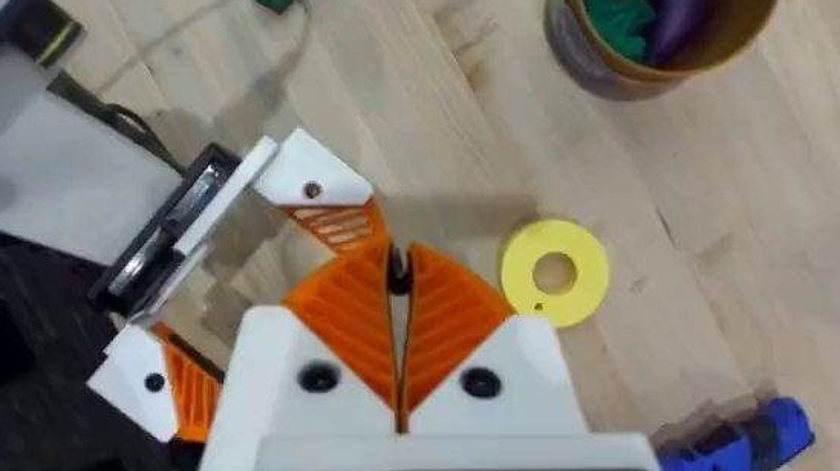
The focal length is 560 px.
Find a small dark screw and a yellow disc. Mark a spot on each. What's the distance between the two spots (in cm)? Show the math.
Small dark screw: at (153, 381), depth ≈ 29.5 cm
Yellow disc: at (551, 236), depth ≈ 45.4 cm
Offset in the image plane ≈ 26.8 cm
Depth offset = 45.4 − 29.5 = 15.9 cm
Distance = √(offset in the image plane² + depth offset²) = √(26.8² + 15.9²) = 31.2 cm
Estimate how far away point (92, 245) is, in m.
0.252
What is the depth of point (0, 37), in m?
0.166
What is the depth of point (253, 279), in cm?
47.1
